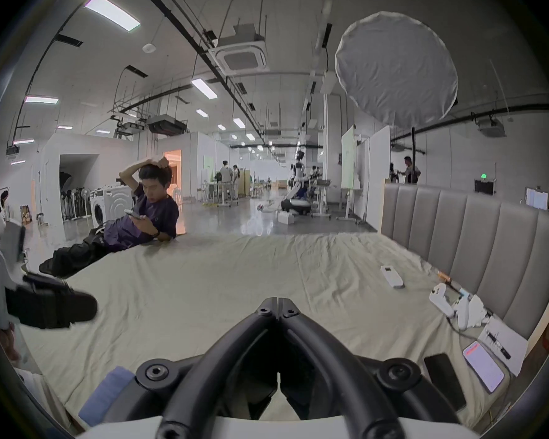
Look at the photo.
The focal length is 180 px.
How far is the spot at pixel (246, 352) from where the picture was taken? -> 6.0 cm
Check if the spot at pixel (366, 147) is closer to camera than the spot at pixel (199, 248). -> no
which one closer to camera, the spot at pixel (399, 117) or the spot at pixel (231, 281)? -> the spot at pixel (231, 281)
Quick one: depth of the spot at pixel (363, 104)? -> 98.0 cm
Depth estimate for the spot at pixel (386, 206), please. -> 98.1 cm
